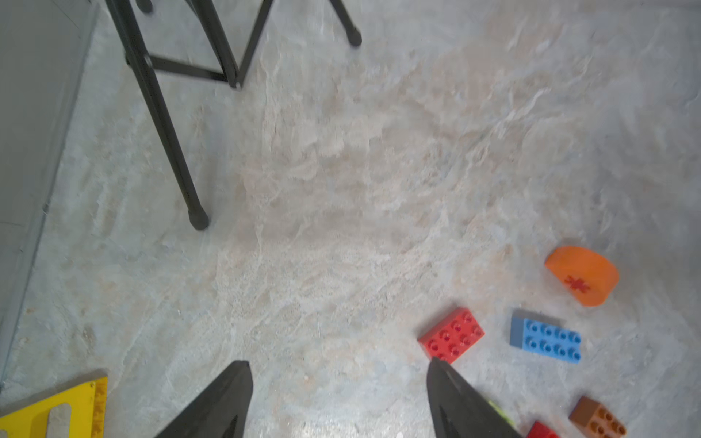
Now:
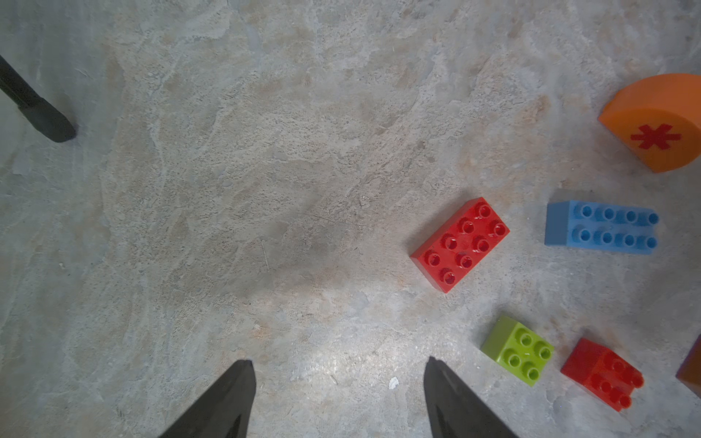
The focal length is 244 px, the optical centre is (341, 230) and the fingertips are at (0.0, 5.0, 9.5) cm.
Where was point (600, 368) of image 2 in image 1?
out of view
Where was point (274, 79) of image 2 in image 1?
[339, 209]
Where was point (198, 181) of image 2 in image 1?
[281, 267]
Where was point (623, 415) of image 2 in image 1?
out of view
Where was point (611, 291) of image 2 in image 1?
[556, 387]
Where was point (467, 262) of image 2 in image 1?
[456, 351]
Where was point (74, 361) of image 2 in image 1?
[172, 384]
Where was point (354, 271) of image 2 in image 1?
[378, 345]
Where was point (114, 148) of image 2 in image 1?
[231, 237]
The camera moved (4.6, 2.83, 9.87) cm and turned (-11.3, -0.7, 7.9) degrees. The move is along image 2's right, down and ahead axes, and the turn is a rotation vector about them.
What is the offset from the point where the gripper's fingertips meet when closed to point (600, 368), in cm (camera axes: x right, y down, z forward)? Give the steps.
Same point in image 1: out of view, so can't triangulate
Estimated depth ~ 17.1 cm
Right of the camera ~ 18.3 cm
Down from the camera ~ 9.0 cm
Offset = (right, down, depth) - fingertips = (18.3, 9.0, 17.1) - (0.0, 5.0, 9.5) = (18.3, 4.0, 7.6) cm
Between the fingers? no
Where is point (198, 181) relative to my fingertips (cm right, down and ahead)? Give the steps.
Same point in image 1: (281, 267)
Lens distortion: small
Without the rotation = (281, 267) rotated by (11.3, 0.7, -7.9) degrees = (287, 226)
Shift in x = 287 - 198 = 89 px
Pixels from centre = 287 - 341 = -54 px
Depth = (focal length * move right - pixels from centre * move ahead) / shift = (244 * 4.6 - (-54) * 9.87) / 89 = (1122.4 - (-532.98)) / 89 = 1655.38 / 89 = 18.6 cm
Right of the camera ~ -10.9 cm
Down from the camera ~ -3.5 cm
Offset = (right, down, depth) - fingertips = (-10.9, -3.5, 18.6) - (0.0, 5.0, 9.5) = (-10.9, -8.5, 9.1) cm
Between the fingers? no
